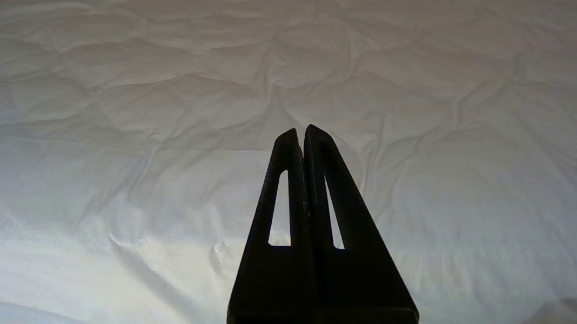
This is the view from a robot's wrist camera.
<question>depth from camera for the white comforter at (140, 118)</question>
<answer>530 mm or so.</answer>
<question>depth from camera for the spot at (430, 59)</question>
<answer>671 mm or so.</answer>
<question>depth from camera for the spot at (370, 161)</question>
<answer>473 mm or so.</answer>
